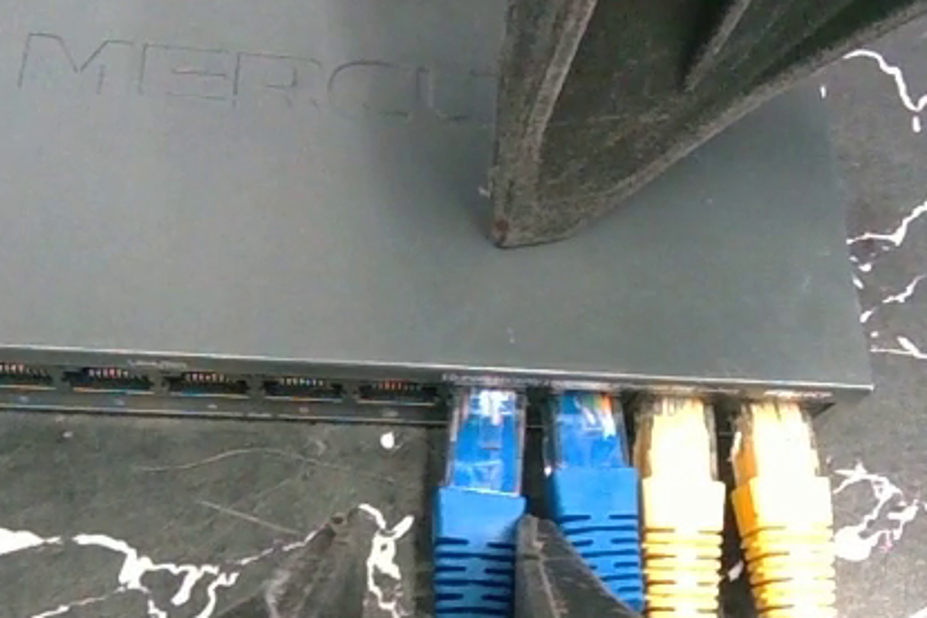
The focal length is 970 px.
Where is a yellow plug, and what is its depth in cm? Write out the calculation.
Location: (784, 520)
Edge pixels: (741, 537), (832, 534)
Span in pixels = √((832 − 741)² + (537 − 534)²) = 91 px
Physical span ≈ 1.4 cm
Distance from the camera = focal length × physical span ÷ span in pixels = 970 × 1.4 ÷ 91 = 14.9 cm
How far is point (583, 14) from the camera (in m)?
0.104
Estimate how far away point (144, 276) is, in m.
0.140
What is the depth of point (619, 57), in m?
0.119
